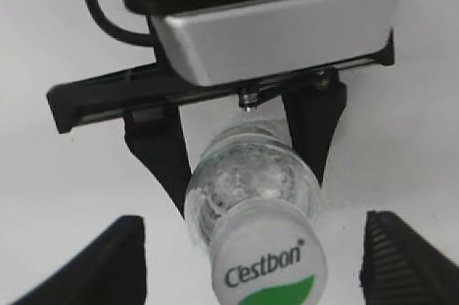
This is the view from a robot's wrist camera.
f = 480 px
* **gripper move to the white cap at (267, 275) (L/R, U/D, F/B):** 0.2 cm right; 0.6 cm down; 0.3 cm back
